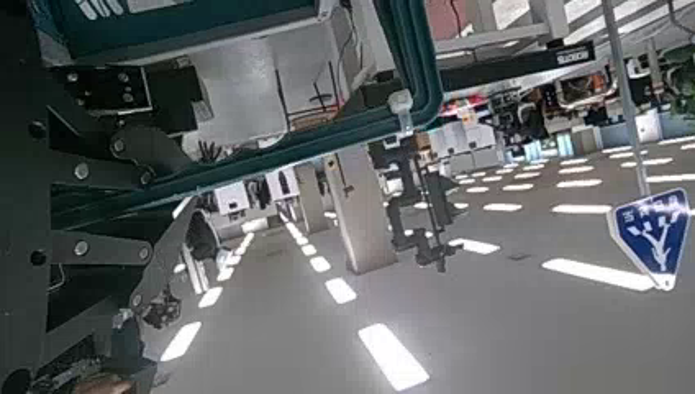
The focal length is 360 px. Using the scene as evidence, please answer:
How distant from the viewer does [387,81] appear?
144.8 centimetres

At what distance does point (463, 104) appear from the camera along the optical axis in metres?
1.79

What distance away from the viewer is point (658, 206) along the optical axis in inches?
71.38

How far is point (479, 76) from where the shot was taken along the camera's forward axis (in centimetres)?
156.5

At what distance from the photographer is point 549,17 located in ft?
5.44

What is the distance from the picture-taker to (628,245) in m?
1.77

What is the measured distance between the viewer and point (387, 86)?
142.6 cm

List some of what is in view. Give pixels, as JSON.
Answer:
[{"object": "teal handle", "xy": [410, 66]}]

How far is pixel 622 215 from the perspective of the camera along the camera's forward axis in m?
1.79
